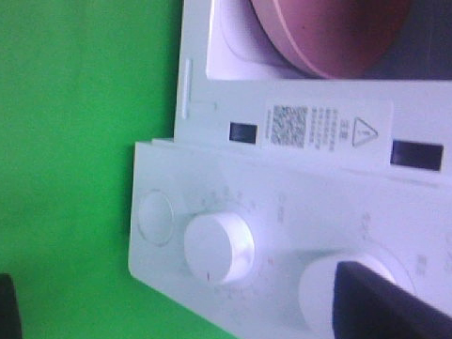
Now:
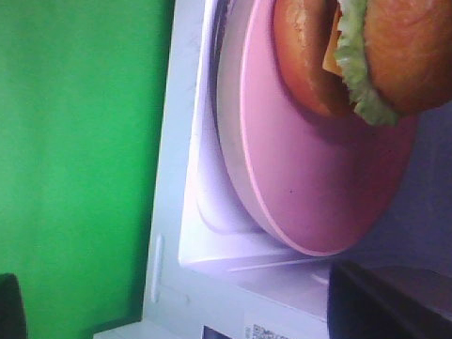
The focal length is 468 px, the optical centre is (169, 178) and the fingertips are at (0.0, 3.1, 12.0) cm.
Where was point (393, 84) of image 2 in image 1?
out of view
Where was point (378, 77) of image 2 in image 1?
out of view
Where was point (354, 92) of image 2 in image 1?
out of view
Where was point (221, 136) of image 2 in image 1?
out of view
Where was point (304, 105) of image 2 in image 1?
out of view
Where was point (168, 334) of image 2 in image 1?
[199, 138]
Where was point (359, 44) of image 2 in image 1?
out of view
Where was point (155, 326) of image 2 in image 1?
[187, 136]
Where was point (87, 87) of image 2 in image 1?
out of view
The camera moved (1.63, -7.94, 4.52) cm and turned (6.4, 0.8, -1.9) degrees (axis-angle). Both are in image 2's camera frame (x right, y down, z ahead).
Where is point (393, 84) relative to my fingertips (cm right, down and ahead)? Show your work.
In image 1: out of view, so can't triangulate
Depth: about 25.3 cm
Right of the camera = (x - centre x) * depth / focal length = (393 - 169) * 25.3 / 468 = 12.1 cm
Down from the camera = (y - centre y) * depth / focal length = (84 - 178) * 25.3 / 468 = -5.1 cm
Offset = (right, down, depth) - fingertips = (12.1, -5.1, 25.3) - (0.0, 3.1, 12.0) = (12.1, -8.2, 13.3) cm
Is that point where the fingertips would close? no
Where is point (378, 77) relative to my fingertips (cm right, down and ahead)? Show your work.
In image 1: out of view, so can't triangulate
Depth: about 25.2 cm
Right of the camera: about 11.1 cm
Down from the camera: about -5.4 cm
Offset = (right, down, depth) - fingertips = (11.1, -5.4, 25.2) - (0.0, 3.1, 12.0) = (11.1, -8.5, 13.2) cm
Is that point where the fingertips would close? no
